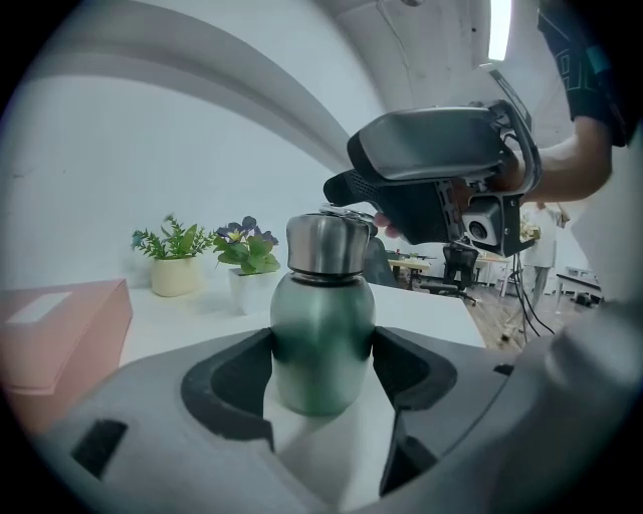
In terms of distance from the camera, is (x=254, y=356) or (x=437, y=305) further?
(x=437, y=305)

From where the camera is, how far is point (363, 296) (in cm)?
7.6

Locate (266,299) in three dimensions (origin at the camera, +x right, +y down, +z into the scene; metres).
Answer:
(-0.090, 0.072, 0.235)

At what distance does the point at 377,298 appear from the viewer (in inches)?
12.52

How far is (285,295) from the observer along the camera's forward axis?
0.075m

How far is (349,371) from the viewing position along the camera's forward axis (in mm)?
71

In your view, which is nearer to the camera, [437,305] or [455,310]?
[455,310]

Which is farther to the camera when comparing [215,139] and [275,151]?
[275,151]

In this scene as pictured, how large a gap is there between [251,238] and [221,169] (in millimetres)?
370

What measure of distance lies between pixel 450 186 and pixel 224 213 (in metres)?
0.526

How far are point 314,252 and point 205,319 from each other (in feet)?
0.756

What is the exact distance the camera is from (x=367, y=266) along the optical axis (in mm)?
901

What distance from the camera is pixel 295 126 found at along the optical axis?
1.931ft

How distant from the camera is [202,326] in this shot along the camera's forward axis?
16.9 centimetres

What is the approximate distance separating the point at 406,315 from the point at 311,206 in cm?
66.5

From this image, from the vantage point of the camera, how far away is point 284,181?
59.6cm

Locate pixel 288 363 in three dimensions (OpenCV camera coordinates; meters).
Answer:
(-0.018, 0.059, 0.072)

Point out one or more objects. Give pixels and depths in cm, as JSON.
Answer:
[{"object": "steel lid", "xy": [324, 244], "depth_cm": 7.0}, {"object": "green travel cup", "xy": [322, 331], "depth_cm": 6.7}]
